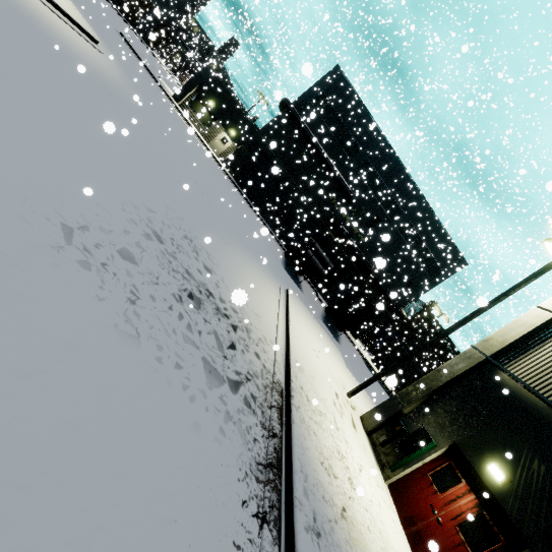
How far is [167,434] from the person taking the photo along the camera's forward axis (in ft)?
12.4

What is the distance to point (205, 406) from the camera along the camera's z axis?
4777 millimetres

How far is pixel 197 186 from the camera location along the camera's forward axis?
15.8 metres

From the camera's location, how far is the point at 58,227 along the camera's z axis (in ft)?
15.0

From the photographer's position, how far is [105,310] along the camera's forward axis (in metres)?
4.24

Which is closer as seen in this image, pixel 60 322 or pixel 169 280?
pixel 60 322

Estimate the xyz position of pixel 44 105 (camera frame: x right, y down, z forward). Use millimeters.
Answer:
(-4759, -3498, 6769)

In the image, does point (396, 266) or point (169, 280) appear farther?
point (396, 266)

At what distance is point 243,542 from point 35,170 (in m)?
5.85

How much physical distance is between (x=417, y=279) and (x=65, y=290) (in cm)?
3760

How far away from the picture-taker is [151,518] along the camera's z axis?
9.62 feet

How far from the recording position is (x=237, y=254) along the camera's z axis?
13.6 m

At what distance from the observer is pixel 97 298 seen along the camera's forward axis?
4.27 m

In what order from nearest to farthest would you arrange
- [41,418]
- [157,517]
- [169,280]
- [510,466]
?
[41,418]
[157,517]
[169,280]
[510,466]

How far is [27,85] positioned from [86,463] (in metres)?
7.52

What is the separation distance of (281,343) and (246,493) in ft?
19.9

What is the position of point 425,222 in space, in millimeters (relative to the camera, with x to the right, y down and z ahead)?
(16150, -5813, 35448)

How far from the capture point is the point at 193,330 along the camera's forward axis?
19.7 ft

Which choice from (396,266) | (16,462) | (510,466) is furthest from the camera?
(396,266)

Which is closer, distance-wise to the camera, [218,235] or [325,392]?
[325,392]

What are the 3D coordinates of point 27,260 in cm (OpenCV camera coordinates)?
(-281, -17, 368)

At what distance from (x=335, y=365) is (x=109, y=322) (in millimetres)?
12771

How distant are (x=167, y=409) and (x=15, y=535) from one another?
1994 millimetres
